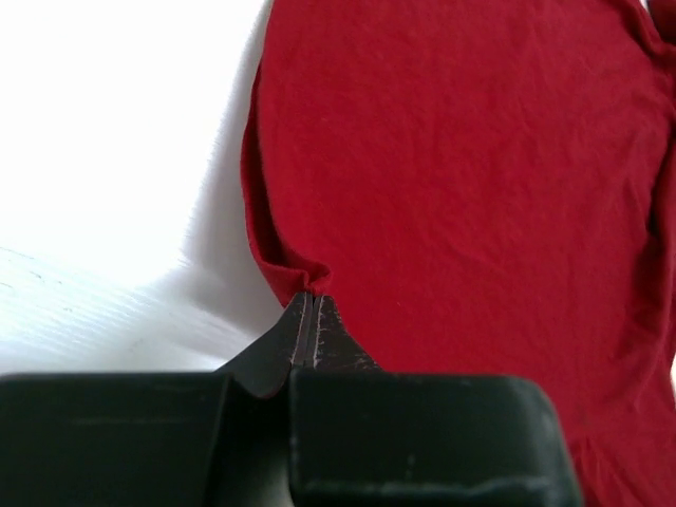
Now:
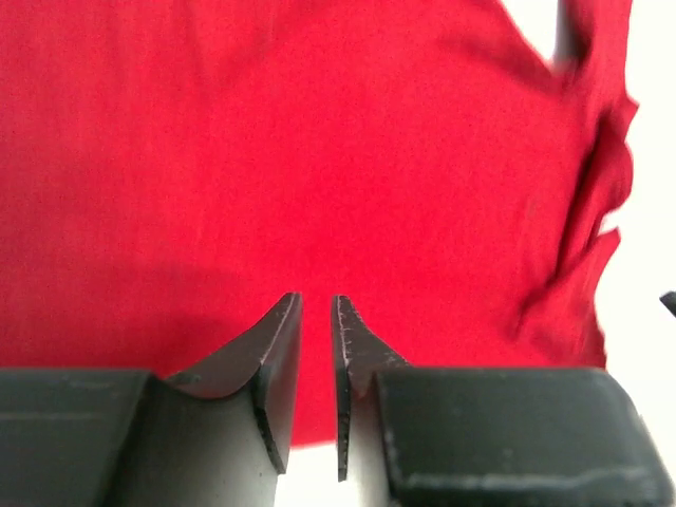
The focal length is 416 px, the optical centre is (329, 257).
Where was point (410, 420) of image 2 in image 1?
on the gripper
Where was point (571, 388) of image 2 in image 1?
on the gripper
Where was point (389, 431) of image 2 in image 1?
on the gripper
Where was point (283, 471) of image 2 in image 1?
moved
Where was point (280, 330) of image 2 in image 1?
on the gripper
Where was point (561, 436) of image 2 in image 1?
on the gripper
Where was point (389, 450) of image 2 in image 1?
on the gripper
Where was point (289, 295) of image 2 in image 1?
on the gripper
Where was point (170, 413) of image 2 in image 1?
on the gripper
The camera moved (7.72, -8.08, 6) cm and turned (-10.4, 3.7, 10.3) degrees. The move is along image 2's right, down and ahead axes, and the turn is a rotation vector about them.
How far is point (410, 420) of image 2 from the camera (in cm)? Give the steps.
In image 1: it moves with the camera, so can't triangulate
Depth: about 3.2 cm
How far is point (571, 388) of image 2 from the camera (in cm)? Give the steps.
In image 1: it moves with the camera, so can't triangulate
Depth: about 3.5 cm
